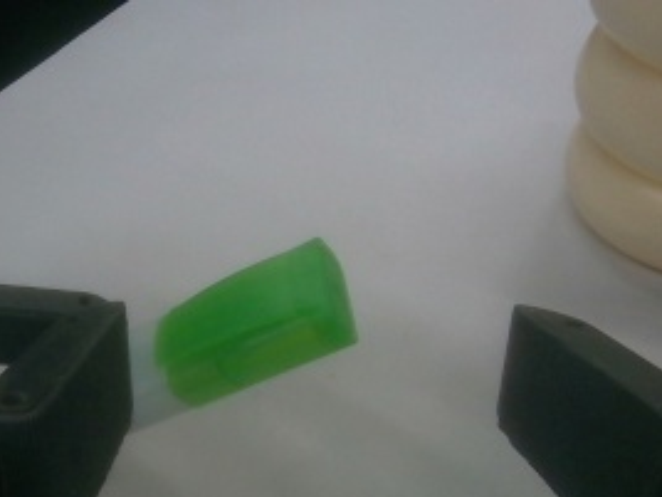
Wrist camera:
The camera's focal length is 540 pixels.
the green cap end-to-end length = 4 cm
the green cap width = 2 cm
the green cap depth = 11 cm
